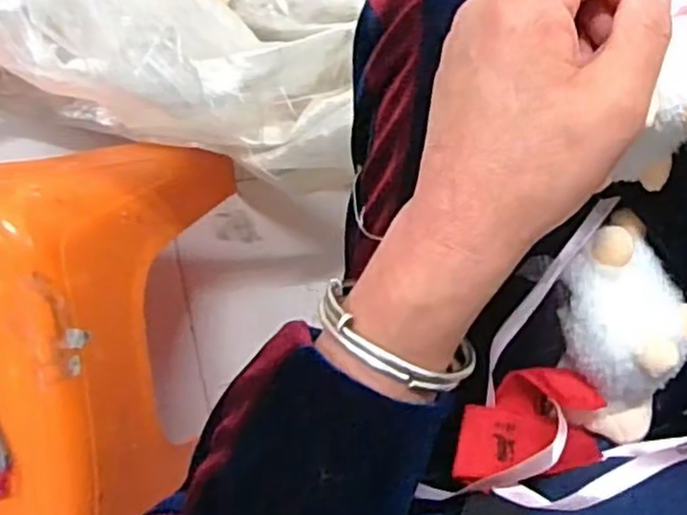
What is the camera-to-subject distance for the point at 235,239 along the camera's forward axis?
2.755ft

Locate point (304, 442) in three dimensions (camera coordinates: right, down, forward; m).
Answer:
(-0.015, 0.077, 0.309)

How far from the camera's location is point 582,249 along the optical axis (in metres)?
0.345

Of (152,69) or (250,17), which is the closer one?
(152,69)

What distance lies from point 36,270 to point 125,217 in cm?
10.2

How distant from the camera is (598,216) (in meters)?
0.350

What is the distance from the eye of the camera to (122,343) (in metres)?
0.611

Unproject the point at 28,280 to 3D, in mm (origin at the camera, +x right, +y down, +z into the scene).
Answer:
(-220, 16, 541)

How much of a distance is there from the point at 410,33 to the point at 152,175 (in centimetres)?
39.7

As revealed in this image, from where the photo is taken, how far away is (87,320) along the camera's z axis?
0.571 meters

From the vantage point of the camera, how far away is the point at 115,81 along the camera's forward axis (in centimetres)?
50.7

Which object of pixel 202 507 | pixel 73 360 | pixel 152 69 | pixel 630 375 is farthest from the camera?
pixel 73 360

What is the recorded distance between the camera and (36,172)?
60.1 cm

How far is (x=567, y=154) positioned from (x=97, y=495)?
47.8 centimetres

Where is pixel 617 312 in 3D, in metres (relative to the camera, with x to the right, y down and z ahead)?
(0.132, 0.027, 0.333)

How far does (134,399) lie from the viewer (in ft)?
2.045

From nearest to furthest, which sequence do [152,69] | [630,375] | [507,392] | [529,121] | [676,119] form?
[529,121] → [676,119] → [630,375] → [507,392] → [152,69]

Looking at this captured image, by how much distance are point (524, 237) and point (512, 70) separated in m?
0.058

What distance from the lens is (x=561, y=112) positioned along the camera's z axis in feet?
0.772

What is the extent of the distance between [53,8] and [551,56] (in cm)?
44.1

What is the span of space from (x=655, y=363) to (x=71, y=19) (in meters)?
0.478

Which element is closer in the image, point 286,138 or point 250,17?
point 286,138

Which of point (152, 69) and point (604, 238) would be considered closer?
point (604, 238)
